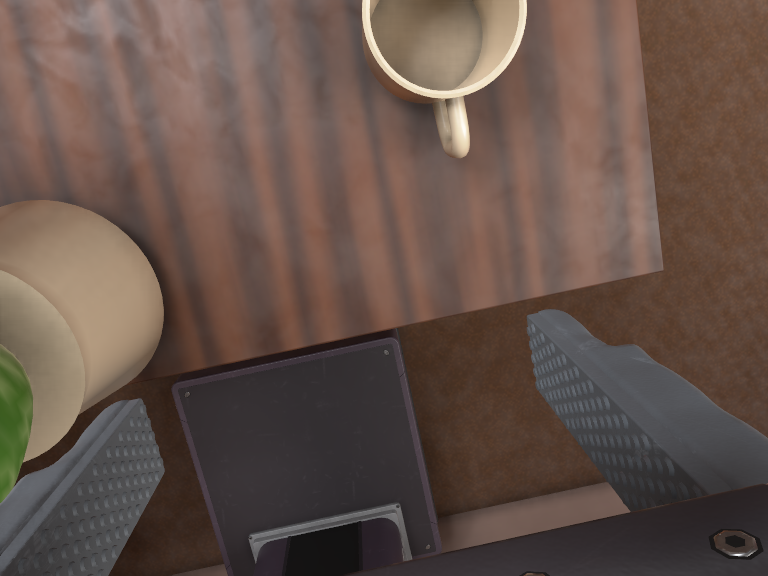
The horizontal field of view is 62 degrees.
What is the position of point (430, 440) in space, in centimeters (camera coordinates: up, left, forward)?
(-33.0, -10.1, 137.1)

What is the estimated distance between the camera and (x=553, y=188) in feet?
1.52

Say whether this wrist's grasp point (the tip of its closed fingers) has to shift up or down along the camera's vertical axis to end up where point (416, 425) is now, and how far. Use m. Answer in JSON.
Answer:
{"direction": "down", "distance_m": 0.209}

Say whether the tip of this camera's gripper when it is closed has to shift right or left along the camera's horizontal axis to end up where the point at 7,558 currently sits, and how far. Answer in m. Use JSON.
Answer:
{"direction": "left", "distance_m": 0.054}

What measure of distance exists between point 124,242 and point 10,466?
19.3 centimetres

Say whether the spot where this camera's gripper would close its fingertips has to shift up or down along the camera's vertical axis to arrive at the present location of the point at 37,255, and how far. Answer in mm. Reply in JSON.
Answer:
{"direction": "up", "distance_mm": 49}

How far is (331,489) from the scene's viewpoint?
1.12m

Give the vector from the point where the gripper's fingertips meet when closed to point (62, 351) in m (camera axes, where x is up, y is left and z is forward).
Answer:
(-0.004, 0.163, 0.162)

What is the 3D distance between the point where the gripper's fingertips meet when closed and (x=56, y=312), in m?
0.23

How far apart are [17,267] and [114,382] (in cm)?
10.2

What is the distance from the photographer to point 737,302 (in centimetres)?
133.6

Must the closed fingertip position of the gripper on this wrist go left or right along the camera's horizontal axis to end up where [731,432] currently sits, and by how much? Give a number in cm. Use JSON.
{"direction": "right", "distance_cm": 6.7}

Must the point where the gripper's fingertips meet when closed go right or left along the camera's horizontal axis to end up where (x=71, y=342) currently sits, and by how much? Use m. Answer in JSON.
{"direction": "left", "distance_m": 0.158}

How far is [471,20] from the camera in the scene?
43.0 cm

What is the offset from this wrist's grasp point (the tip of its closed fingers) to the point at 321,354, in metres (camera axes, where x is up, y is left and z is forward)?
(-0.081, 0.093, 0.877)

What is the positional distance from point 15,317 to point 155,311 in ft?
0.36

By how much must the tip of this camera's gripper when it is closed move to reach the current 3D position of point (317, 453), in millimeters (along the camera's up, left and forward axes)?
(-257, 104, 917)

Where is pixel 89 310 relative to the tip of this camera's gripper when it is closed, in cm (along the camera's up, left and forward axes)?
(1.7, 16.1, 18.8)

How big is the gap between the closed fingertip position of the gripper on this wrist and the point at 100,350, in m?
0.25

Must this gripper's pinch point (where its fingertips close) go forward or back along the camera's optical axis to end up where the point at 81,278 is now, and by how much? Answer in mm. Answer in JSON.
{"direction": "forward", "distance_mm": 194}
